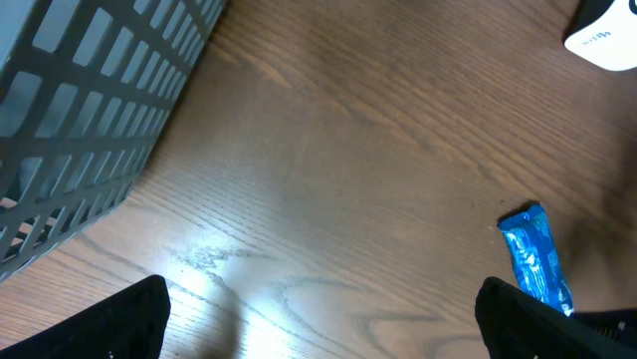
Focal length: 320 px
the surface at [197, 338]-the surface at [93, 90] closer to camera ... surface at [93, 90]
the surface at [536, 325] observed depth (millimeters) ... 70
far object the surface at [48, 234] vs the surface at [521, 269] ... surface at [521, 269]
